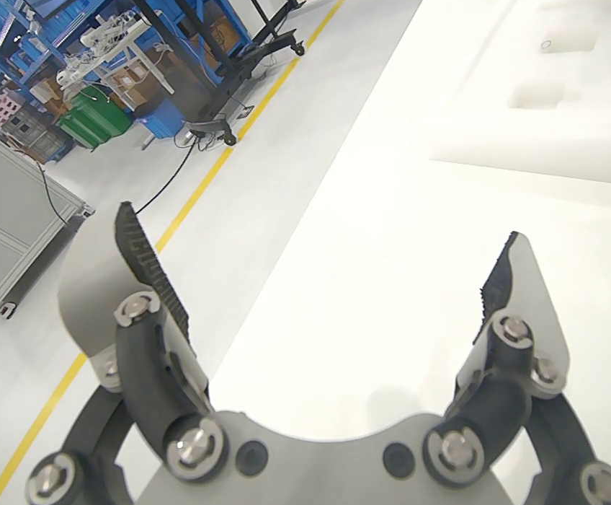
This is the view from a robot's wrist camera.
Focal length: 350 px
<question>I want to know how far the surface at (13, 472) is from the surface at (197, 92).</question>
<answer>The 3D distance between the surface at (13, 472) and the surface at (197, 92) comes to 2.194 metres.</answer>
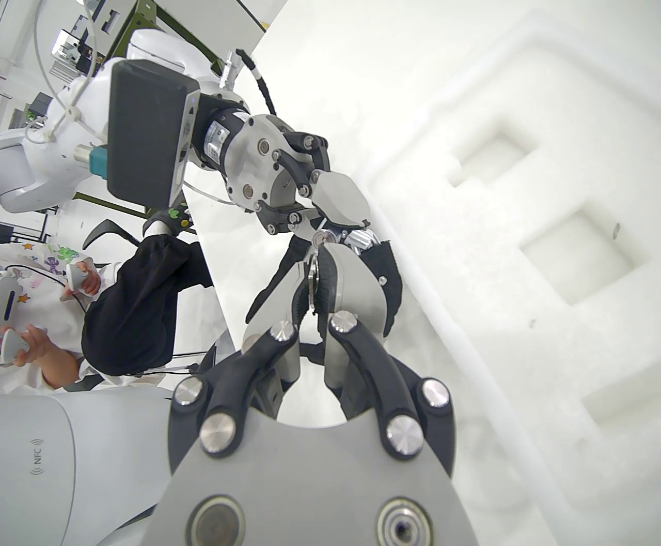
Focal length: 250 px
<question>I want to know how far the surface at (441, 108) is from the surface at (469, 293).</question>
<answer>The 3D distance between the surface at (441, 108) and the surface at (469, 293) comes to 0.158 metres.</answer>
